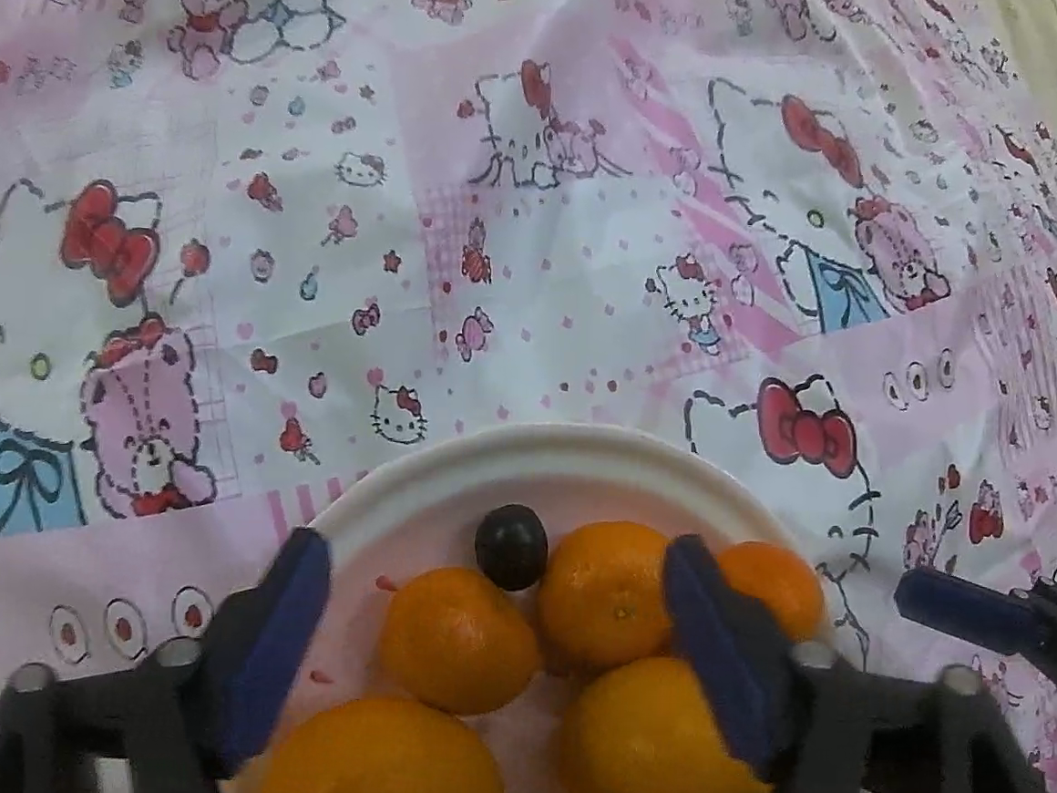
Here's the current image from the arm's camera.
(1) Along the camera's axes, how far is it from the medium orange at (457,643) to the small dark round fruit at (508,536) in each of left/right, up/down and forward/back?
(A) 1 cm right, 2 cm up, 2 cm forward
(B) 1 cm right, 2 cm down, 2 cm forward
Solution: (A) 1 cm right, 2 cm up, 2 cm forward
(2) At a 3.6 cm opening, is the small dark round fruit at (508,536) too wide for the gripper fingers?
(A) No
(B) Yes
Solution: (A) No
